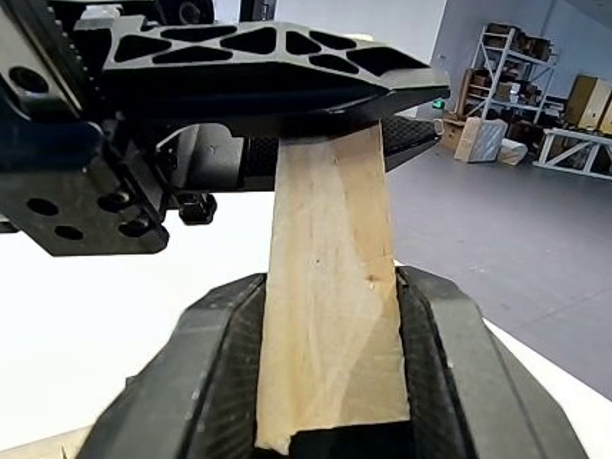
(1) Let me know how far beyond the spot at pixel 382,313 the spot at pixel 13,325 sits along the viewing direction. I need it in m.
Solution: by 0.280 m
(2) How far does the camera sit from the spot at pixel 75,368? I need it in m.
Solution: Depth: 0.333 m.
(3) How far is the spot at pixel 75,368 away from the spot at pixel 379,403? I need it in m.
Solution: The distance is about 0.328 m.
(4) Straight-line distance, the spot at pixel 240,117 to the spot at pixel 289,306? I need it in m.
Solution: Roughly 0.049 m in a straight line.
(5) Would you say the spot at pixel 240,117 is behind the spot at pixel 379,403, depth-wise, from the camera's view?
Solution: Yes.
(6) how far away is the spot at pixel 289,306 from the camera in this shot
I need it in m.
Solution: About 0.090 m from the camera.
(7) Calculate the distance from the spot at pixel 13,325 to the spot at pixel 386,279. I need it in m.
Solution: Straight line: 0.386 m.
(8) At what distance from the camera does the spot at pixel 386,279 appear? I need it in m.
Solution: It's roughly 0.090 m from the lens.
